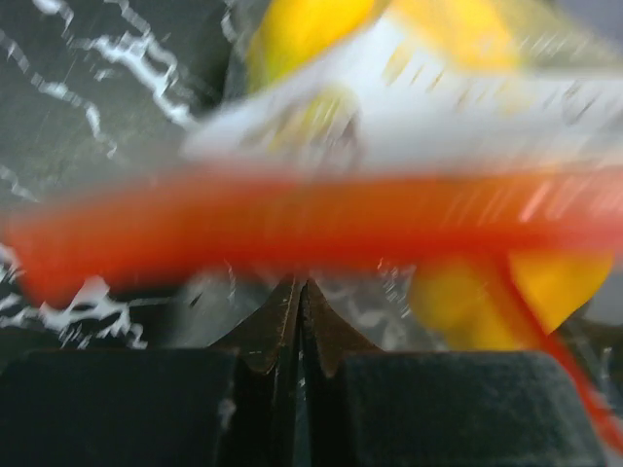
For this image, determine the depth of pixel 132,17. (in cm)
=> 18.2
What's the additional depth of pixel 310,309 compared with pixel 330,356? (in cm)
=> 3.2
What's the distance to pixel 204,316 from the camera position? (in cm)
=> 20.4
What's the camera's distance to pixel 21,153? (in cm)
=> 16.1
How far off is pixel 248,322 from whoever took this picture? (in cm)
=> 9.5
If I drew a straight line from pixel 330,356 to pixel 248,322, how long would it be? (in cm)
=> 2.9
